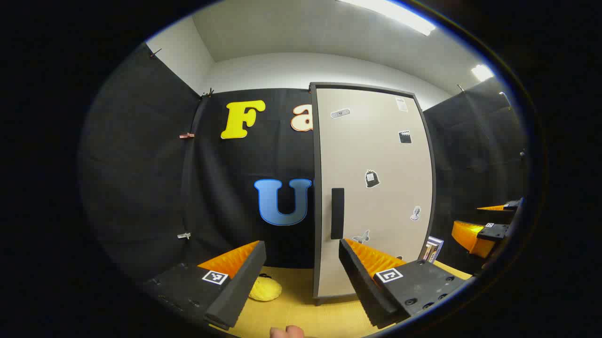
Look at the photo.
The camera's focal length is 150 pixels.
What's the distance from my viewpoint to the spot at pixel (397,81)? The estimated depth of the spot at pixel (397,81) from the camera is 103.6 centimetres.
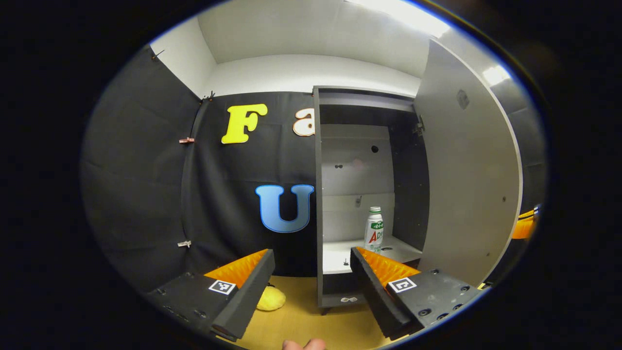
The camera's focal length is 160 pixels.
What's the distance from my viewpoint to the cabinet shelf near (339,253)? The estimated depth of the cabinet shelf near (339,253) from the camera is 51.9 centimetres.
